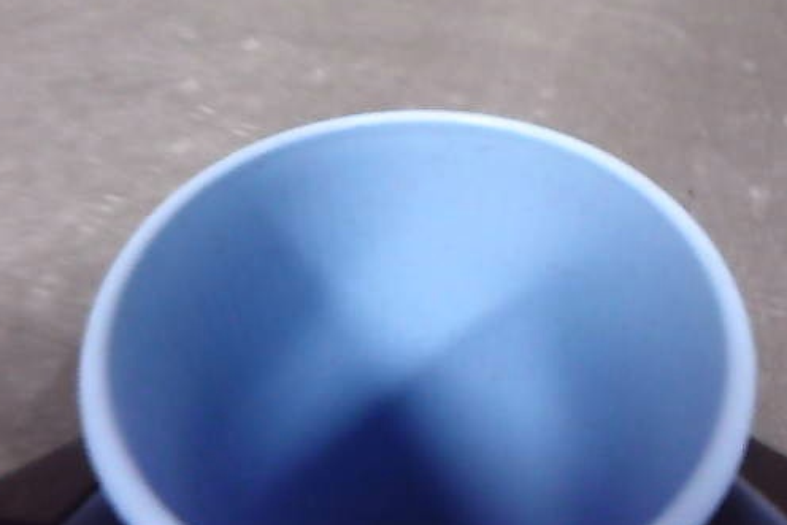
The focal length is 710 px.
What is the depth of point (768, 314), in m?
0.378
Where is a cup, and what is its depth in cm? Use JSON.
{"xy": [400, 337], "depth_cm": 12.9}
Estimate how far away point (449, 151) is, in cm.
10.9
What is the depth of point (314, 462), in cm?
13.1
